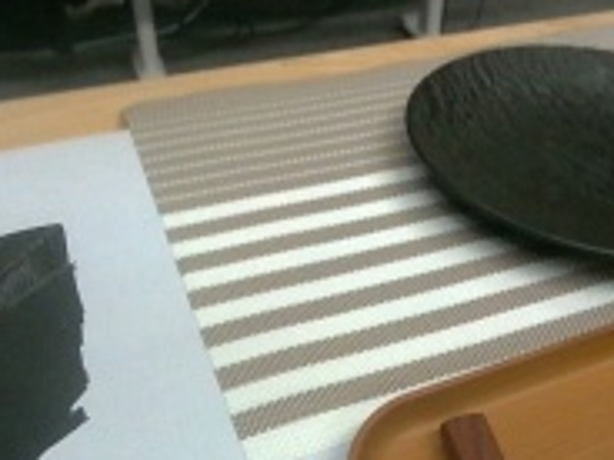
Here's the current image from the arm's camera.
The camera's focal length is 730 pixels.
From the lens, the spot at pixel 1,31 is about 1699 mm away.
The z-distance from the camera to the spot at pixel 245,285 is 313 mm.
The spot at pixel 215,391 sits 268 mm from the camera.
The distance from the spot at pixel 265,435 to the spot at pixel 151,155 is 192 mm.
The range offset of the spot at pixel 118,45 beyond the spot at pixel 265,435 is 1770 mm.
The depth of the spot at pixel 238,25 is 2111 mm.
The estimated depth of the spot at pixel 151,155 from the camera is 394 mm.
